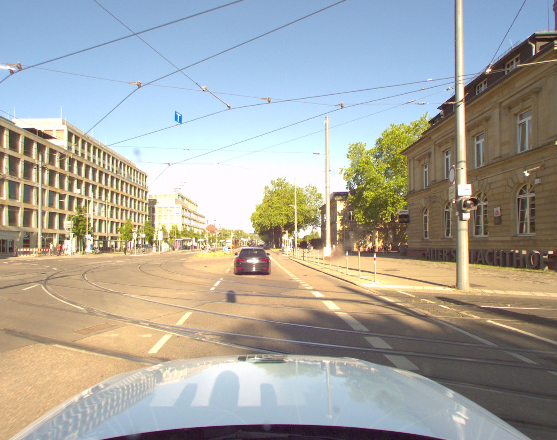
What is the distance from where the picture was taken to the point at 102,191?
69.2 meters

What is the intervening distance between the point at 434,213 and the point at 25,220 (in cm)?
5645

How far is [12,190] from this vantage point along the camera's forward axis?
43.8 m

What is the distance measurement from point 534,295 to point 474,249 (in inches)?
470

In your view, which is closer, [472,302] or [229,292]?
[472,302]

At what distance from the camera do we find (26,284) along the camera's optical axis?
11437 mm

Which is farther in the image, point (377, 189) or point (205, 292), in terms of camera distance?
point (377, 189)

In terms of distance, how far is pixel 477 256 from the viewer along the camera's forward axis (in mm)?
20049

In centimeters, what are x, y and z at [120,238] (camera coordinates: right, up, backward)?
(-3585, -413, -6678)

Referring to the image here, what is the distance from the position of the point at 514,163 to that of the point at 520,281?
29.2ft

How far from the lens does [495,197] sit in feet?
62.2

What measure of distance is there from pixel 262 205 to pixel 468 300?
6716 centimetres

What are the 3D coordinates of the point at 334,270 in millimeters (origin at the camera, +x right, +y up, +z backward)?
(3179, -2895, -17915)

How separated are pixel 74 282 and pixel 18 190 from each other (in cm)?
4589

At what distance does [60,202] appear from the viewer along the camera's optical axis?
5445 centimetres

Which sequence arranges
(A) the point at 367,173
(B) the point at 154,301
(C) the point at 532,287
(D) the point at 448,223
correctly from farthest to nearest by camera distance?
(A) the point at 367,173
(D) the point at 448,223
(C) the point at 532,287
(B) the point at 154,301

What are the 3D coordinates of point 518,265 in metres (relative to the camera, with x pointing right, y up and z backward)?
(12.25, -2.38, -16.51)

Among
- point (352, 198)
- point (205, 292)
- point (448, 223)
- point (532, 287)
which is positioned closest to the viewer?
point (205, 292)

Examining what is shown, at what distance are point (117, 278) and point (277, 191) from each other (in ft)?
215

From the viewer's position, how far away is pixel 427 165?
28.7 metres

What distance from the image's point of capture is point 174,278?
1323cm

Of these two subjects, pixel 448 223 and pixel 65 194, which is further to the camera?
pixel 65 194

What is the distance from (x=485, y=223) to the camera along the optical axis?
20186 millimetres
